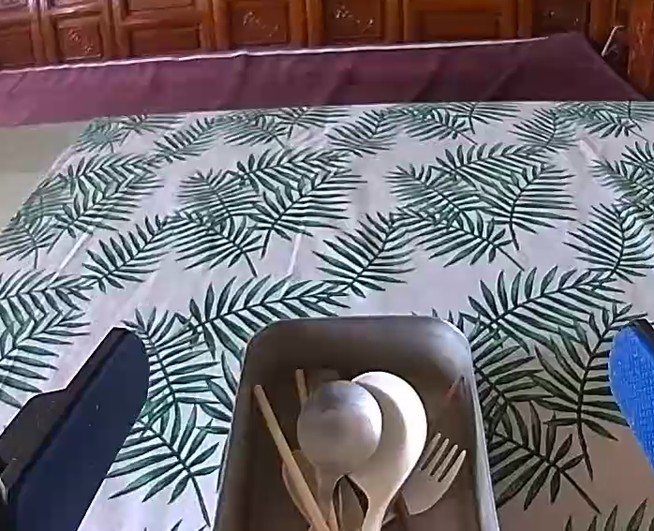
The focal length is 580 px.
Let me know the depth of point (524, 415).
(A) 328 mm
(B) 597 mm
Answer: A
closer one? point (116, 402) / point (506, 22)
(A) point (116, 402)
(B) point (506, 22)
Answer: A
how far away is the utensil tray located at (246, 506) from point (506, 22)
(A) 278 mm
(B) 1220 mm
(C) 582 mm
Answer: B
